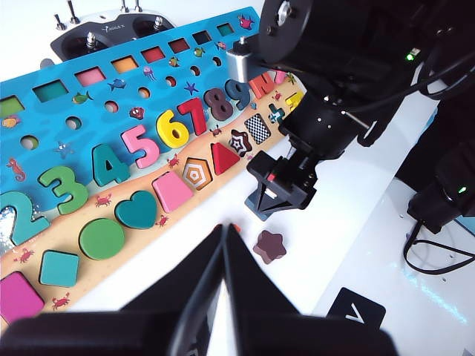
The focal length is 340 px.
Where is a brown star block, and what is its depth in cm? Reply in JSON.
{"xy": [269, 247], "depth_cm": 36.2}
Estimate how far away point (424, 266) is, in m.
0.48
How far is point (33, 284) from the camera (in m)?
0.26
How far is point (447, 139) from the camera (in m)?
0.68
